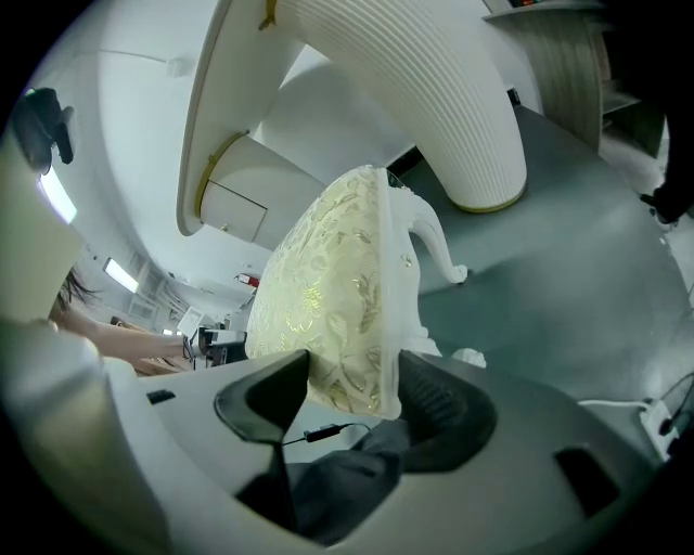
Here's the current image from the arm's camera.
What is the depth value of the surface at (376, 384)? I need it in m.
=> Looks like 0.076 meters.
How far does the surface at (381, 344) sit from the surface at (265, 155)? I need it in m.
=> roughly 0.679 meters
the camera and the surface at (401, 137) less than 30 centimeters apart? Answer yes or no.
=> No.
